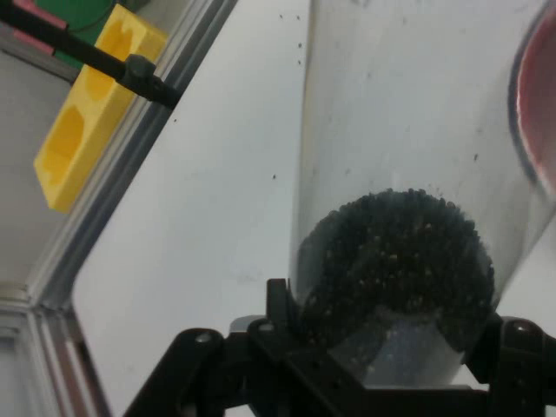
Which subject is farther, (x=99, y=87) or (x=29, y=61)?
(x=29, y=61)

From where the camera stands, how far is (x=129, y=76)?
0.572 meters

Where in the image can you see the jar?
(408,200)

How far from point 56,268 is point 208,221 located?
383mm

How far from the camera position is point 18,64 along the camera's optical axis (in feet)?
6.603

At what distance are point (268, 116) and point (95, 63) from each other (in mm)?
222

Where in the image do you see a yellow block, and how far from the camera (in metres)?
(91,113), 0.765 metres

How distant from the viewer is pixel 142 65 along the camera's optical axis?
1.872ft

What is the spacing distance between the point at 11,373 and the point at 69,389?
0.409 ft

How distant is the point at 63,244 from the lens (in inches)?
29.84

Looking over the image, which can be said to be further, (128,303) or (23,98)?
(23,98)

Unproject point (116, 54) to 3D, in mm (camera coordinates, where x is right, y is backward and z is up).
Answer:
(-245, -807, 236)

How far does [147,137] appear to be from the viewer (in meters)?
0.717

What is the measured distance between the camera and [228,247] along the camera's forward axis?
452 mm

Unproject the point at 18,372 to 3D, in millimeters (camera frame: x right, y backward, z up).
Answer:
(-353, -722, -223)

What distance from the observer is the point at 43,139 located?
62.46 inches

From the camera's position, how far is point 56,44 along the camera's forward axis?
1.755 ft

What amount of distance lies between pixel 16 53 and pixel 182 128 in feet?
6.368
